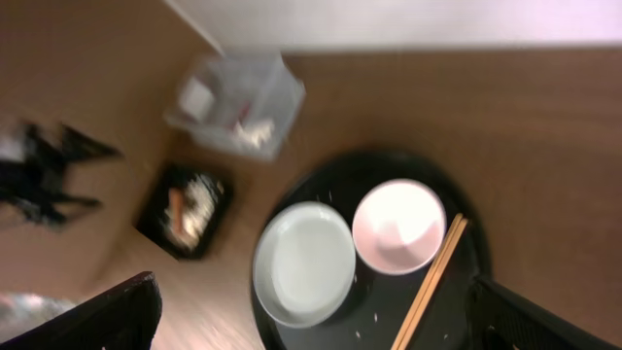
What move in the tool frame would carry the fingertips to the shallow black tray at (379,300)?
right by 9.4 cm, down by 25.9 cm, forward by 24.2 cm
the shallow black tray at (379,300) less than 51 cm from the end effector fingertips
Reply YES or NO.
YES
